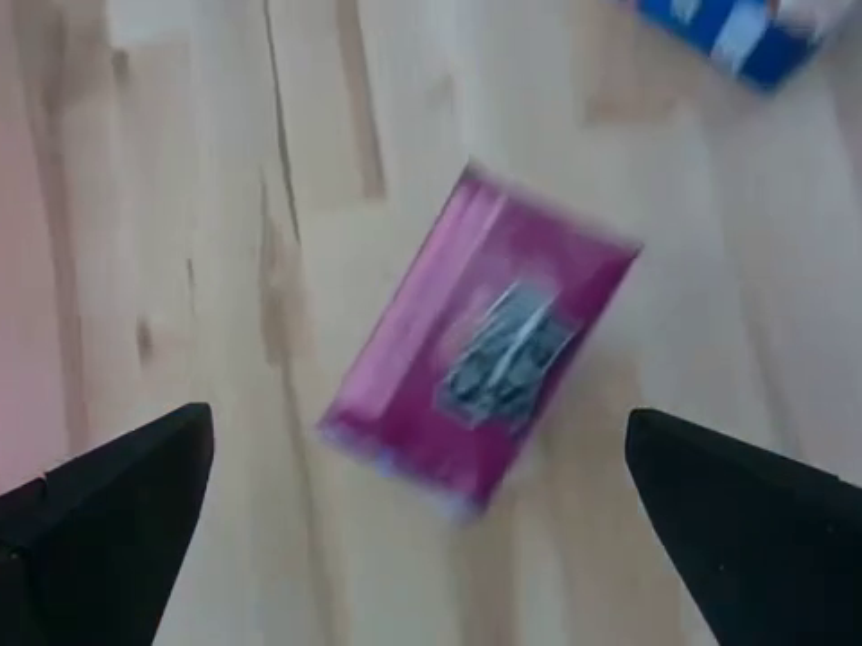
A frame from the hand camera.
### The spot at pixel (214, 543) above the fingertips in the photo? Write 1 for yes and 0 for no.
0

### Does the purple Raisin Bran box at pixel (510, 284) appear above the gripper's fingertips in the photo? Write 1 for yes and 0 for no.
1

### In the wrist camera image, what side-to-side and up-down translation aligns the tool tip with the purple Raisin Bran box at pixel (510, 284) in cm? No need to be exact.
2 cm to the right; 2 cm up

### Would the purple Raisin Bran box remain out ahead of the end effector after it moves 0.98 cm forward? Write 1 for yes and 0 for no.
1

